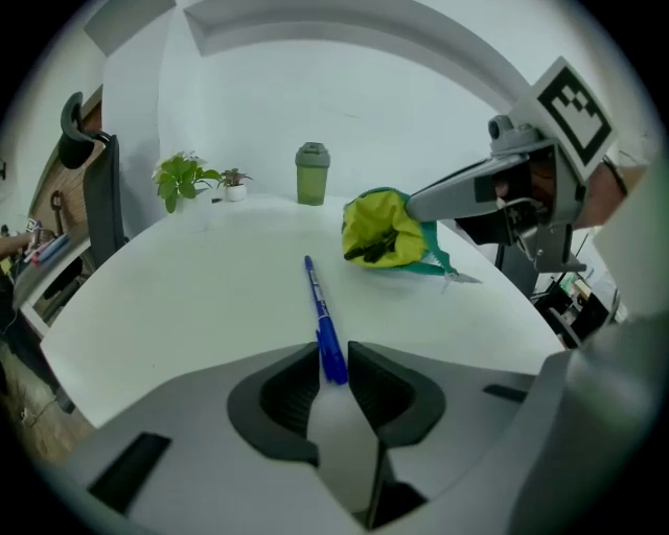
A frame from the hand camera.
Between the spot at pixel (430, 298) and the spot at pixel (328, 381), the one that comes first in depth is the spot at pixel (328, 381).
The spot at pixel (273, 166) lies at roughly 20.0 inches from the camera.
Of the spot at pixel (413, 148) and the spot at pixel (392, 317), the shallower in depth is the spot at pixel (392, 317).
